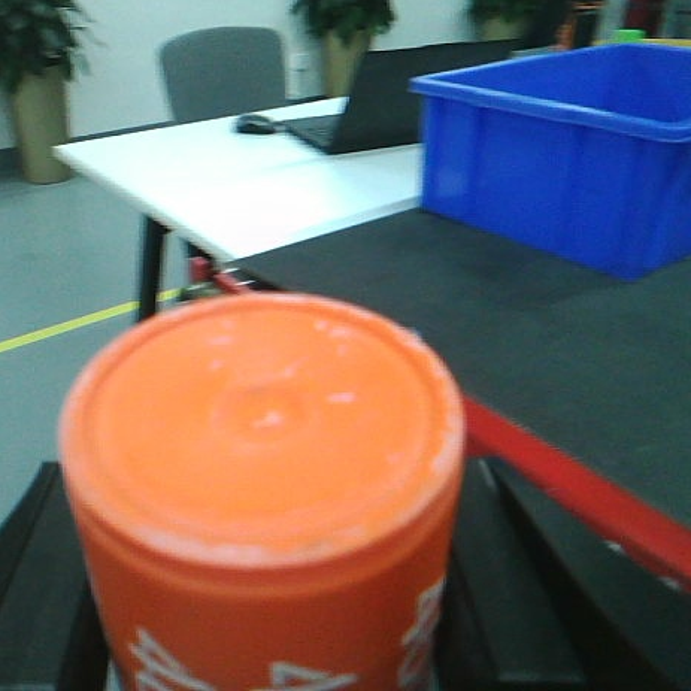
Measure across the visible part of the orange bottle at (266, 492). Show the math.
Actual size ≈ 4.3 cm
Opposite edges: (66, 492), (458, 492)
Apparent size = 458 - 66 = 392 px
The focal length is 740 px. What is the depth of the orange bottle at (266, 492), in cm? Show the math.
Depth = focal length × actual size / apparent size = 740 × 4.3 / 392 = 8.1 cm
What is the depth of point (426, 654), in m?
0.090
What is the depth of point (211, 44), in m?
2.032
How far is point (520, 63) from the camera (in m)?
1.057
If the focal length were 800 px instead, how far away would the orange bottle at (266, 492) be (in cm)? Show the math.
Depth = focal length × actual size / apparent size = 800 × 4.3 / 392 = 8.8 cm
